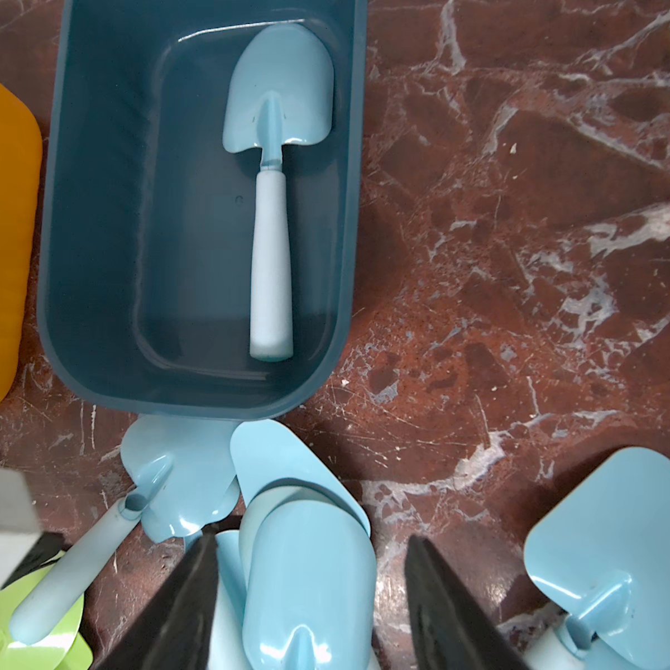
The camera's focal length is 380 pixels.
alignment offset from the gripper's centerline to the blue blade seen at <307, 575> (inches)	left by 0.1; down by 4.3
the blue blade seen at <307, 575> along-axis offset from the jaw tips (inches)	2.6
